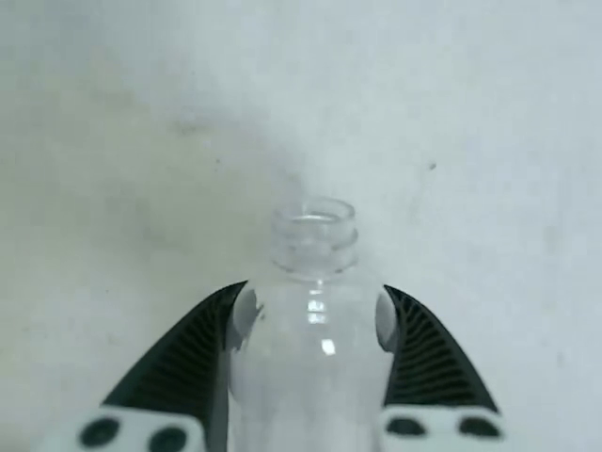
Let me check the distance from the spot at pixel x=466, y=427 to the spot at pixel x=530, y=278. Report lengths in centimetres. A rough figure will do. about 8 cm
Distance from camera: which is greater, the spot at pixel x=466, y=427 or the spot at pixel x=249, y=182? the spot at pixel x=249, y=182
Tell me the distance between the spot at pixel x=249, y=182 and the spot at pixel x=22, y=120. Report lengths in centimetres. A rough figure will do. about 7 cm
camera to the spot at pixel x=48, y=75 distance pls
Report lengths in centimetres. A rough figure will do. about 12 cm
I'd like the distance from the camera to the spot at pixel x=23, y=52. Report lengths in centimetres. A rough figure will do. about 11 cm
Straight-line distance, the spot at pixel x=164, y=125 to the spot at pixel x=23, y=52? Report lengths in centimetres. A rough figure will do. about 4 cm
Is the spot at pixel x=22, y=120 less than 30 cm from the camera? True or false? true
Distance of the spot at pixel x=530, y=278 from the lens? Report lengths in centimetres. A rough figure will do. about 14 cm
